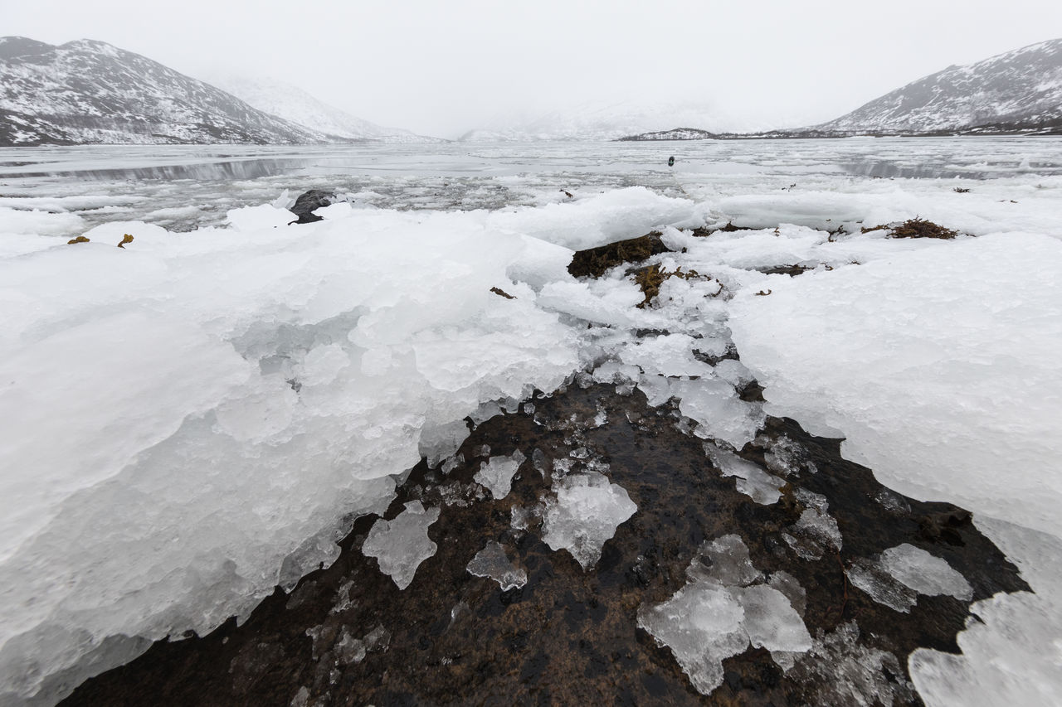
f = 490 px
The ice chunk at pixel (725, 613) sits 32.0 inches from the camera.
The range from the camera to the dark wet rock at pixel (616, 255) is 78.9 inches.
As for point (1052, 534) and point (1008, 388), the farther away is point (1008, 388).
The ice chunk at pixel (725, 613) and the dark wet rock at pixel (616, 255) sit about 57.4 inches from each other.
